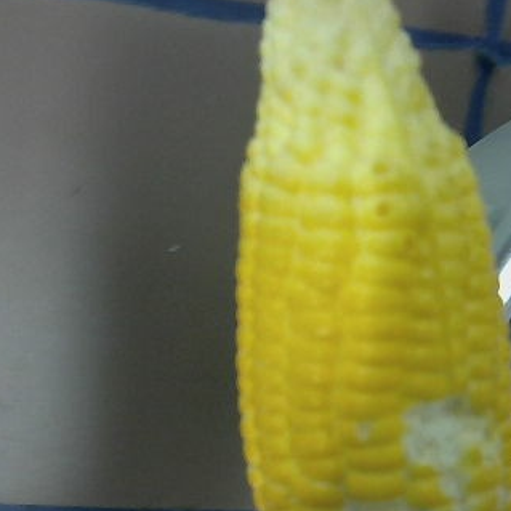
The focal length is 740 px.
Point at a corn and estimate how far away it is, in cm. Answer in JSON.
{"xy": [375, 358], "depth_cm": 11.1}
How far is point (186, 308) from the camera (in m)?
0.354
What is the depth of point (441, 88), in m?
0.357
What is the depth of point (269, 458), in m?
0.122
